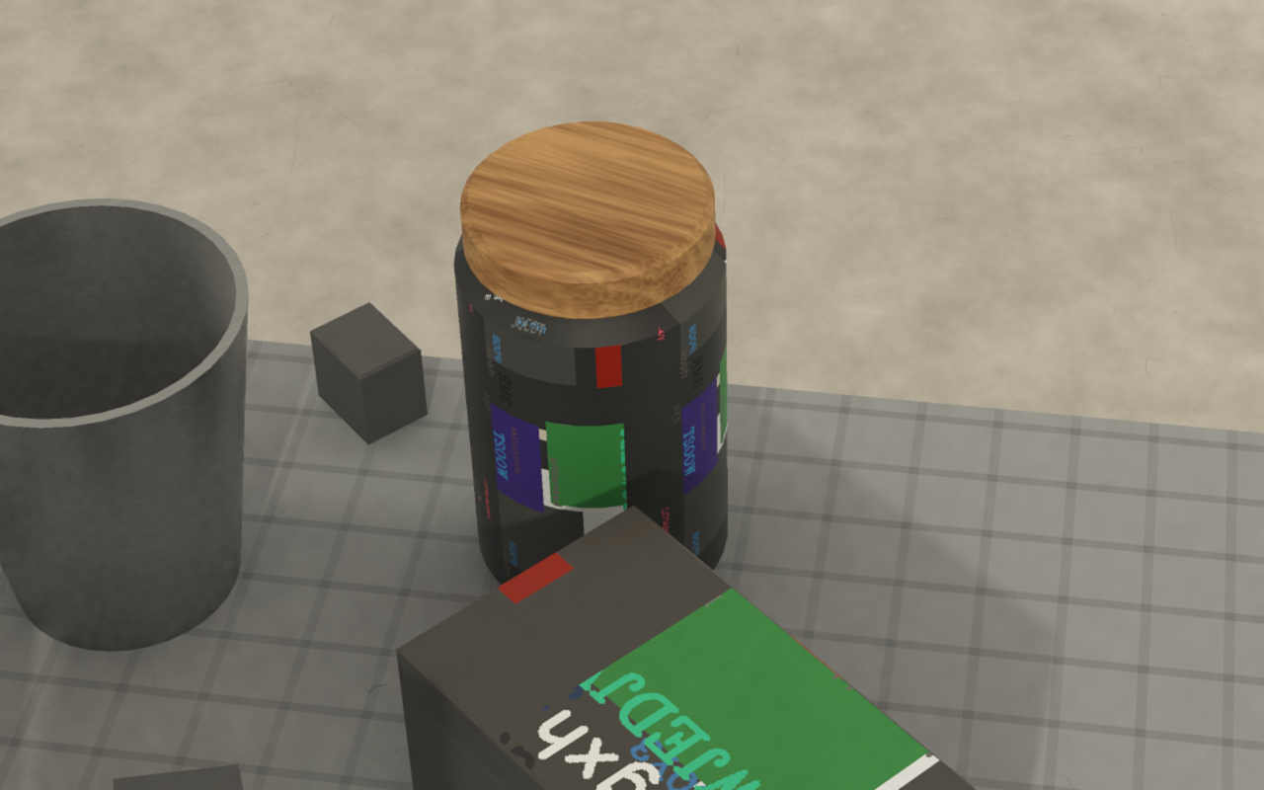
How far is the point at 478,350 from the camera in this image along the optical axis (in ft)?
2.305

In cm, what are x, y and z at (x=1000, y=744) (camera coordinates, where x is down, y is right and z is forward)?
(8.9, 9.4, 72.1)

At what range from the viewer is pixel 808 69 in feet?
6.555

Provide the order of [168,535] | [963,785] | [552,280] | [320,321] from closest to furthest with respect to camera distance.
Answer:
[963,785]
[552,280]
[168,535]
[320,321]

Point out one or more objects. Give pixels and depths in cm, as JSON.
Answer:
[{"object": "jar", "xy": [592, 342], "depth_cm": 68.2}]

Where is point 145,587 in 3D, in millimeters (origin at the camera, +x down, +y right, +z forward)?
(50, -126, 734)

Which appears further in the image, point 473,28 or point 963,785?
point 473,28

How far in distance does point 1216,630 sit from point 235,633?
259mm

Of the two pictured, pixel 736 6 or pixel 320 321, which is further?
pixel 736 6

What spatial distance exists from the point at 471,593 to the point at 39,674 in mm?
116

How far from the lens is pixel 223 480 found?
730 millimetres

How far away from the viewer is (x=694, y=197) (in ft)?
2.269

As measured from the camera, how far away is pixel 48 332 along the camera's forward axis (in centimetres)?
75.8

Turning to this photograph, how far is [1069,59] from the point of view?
199.8cm

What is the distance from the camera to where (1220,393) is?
1742mm

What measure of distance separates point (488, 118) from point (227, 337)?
1277 millimetres

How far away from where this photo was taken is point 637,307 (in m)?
0.680

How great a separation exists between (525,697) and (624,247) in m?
0.114
